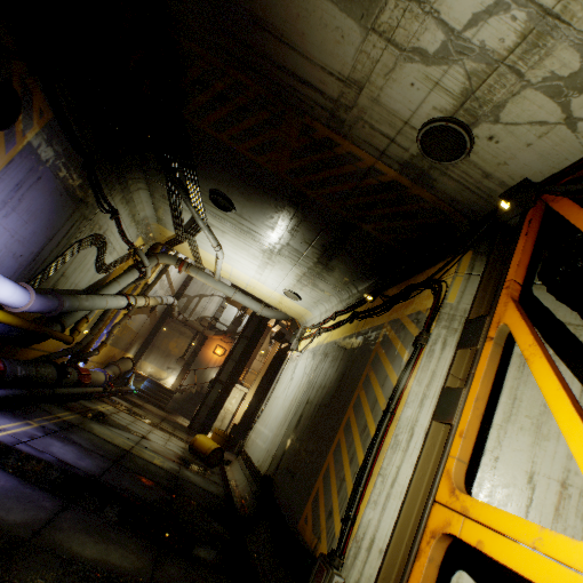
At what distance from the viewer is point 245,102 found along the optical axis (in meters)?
6.92

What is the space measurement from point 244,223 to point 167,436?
31.0ft

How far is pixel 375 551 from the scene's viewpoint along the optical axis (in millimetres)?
4724

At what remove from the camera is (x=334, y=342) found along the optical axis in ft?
36.6

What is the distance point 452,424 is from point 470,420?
23 cm

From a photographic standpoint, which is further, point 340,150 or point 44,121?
point 44,121

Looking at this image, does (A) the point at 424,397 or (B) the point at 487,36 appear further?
(A) the point at 424,397

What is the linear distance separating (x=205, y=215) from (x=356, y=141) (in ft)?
22.5

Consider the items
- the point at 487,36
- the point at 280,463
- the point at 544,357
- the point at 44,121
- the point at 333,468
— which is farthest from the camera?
the point at 280,463

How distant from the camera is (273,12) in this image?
5.16m

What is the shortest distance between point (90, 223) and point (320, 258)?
7017 mm

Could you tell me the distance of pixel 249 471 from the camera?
12.1 metres

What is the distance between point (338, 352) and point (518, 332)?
622cm

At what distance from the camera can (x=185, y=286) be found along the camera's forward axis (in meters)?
29.1

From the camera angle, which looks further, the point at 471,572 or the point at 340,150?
the point at 340,150

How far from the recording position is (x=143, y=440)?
1195cm

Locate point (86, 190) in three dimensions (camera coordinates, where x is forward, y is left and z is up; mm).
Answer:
(10029, 5538, 2727)

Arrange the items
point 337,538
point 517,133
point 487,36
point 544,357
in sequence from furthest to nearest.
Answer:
1. point 337,538
2. point 517,133
3. point 487,36
4. point 544,357

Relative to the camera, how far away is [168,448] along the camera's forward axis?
41.8 feet

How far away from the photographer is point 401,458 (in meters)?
5.17

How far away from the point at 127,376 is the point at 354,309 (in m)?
18.0

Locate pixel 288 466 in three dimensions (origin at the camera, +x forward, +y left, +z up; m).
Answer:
(8.93, 0.06, -4.32)

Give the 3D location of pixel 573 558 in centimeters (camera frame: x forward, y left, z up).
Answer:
(252, -199, -188)
